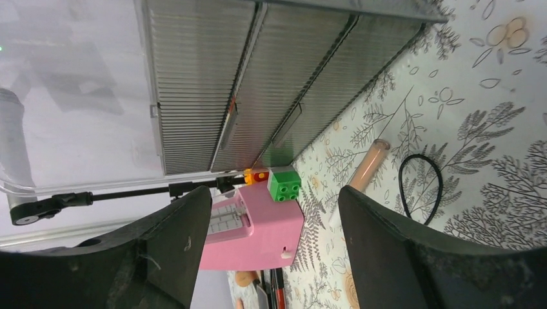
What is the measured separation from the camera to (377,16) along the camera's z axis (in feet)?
0.483

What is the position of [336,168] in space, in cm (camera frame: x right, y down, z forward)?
(6.0, 1.1, 27.8)

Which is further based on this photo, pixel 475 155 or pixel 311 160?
pixel 311 160

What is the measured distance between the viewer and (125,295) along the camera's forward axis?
6.6cm

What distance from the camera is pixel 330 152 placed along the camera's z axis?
285 mm

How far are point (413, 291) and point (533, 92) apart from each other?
4.63 inches

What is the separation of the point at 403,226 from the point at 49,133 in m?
0.246

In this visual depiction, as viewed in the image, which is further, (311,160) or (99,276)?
(311,160)

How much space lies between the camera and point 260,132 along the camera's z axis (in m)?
0.257

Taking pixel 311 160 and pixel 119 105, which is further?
pixel 311 160

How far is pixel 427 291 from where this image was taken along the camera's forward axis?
62 mm

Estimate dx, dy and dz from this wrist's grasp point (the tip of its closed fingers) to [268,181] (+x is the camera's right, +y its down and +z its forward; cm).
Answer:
(-1.1, 1.6, 25.4)

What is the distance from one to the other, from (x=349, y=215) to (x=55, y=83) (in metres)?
0.184

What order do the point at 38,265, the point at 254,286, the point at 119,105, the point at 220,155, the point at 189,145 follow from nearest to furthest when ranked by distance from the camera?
the point at 38,265 → the point at 119,105 → the point at 189,145 → the point at 220,155 → the point at 254,286

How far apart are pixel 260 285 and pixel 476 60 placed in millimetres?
518

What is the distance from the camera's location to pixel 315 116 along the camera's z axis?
0.248 meters

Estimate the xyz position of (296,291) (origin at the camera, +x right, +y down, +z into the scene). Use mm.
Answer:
(29, 191, 395)

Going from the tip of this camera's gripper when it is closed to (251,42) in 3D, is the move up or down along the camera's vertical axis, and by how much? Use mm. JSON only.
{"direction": "up", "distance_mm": 80}

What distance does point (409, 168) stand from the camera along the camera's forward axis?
19.3 centimetres

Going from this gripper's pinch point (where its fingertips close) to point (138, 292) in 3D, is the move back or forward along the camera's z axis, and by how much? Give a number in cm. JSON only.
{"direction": "back", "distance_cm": 7.7}

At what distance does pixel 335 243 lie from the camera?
0.290m

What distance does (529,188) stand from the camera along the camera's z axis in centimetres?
12.9

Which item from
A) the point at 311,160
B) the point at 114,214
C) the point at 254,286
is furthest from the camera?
the point at 114,214

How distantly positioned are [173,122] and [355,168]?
0.518ft

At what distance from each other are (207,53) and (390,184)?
158 mm

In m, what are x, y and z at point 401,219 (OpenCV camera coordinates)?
(0.043, 0.021, 0.095)

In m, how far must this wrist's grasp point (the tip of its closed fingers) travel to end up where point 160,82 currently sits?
0.093
